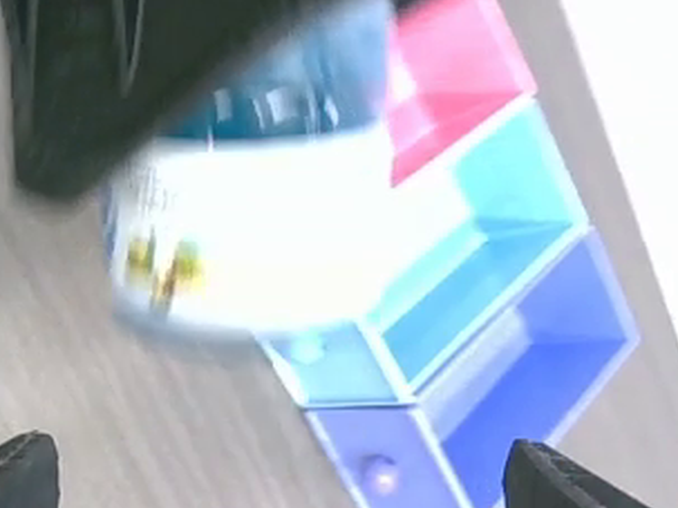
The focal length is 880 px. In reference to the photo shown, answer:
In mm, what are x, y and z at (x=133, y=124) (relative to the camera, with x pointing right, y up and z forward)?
(-38, 23, 162)

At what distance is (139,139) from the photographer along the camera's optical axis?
0.163 metres

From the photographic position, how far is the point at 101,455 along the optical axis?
0.361 m

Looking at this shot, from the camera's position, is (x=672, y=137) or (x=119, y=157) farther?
(x=672, y=137)

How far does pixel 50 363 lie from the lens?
355 mm

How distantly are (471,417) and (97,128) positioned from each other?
1.175 feet

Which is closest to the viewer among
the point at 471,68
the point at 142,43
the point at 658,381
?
the point at 142,43

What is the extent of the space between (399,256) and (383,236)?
0.282 m

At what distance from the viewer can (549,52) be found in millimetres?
600

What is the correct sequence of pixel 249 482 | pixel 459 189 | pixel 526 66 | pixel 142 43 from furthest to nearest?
pixel 526 66
pixel 459 189
pixel 249 482
pixel 142 43

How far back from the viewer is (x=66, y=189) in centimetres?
17.3

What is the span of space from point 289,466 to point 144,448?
7.8 cm

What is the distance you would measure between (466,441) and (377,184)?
0.299m

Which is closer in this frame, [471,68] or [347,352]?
[347,352]

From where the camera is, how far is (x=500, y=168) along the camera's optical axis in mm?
484

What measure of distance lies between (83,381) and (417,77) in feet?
0.802

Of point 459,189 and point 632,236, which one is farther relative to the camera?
point 632,236

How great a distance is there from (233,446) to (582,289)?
21.3 centimetres

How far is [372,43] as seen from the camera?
0.180 metres

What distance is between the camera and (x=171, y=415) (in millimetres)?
385

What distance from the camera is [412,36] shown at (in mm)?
477

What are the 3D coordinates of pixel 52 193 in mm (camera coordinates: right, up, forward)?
(-57, 12, 174)

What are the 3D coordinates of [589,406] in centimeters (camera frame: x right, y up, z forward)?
(16.3, -10.0, 57.1)
